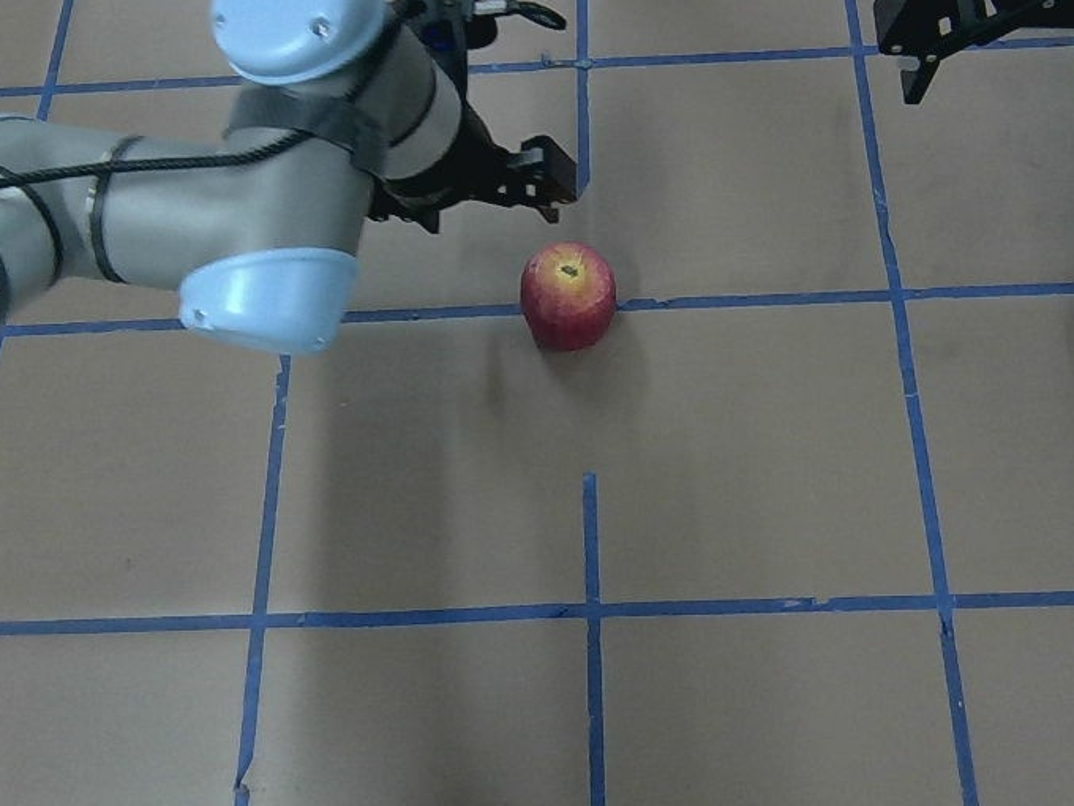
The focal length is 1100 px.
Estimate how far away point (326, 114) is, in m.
0.521
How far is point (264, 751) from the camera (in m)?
0.760
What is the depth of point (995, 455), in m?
0.818
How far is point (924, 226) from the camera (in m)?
0.899
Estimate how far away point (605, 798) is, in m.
0.735
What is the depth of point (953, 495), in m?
0.805
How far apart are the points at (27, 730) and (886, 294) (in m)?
0.709
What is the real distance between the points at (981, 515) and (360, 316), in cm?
49.7
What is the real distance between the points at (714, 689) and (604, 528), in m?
0.135
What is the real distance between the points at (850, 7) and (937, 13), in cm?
49.4
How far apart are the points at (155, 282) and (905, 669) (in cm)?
55.1
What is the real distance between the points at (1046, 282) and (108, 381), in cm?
74.6
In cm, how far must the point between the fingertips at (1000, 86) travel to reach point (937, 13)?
6.5
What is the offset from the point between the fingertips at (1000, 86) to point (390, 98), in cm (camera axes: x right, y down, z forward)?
-31.1, 0.6, 0.4
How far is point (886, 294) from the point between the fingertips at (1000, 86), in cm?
32.9
